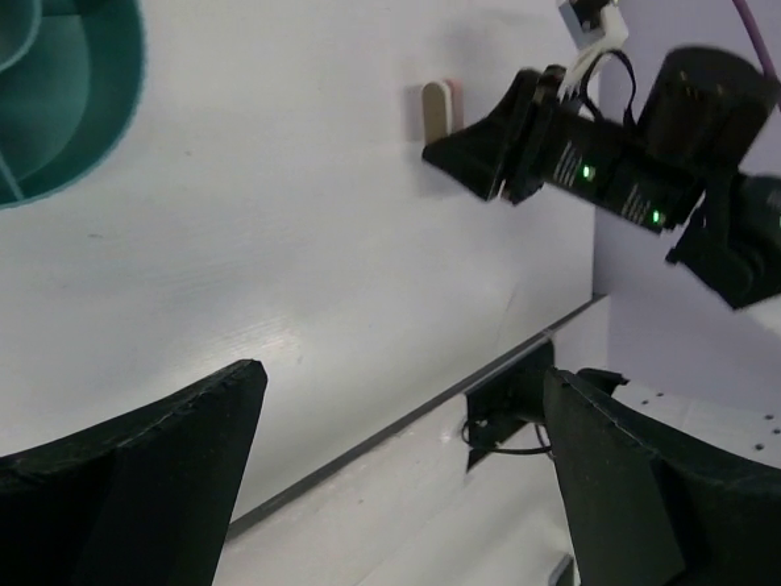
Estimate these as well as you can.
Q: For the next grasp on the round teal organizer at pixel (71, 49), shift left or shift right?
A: Easy: left.
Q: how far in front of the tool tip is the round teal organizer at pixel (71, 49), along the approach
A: 182 millimetres in the pointing direction.
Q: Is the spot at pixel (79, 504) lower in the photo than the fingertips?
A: Yes.
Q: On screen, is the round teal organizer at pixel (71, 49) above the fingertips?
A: Yes.
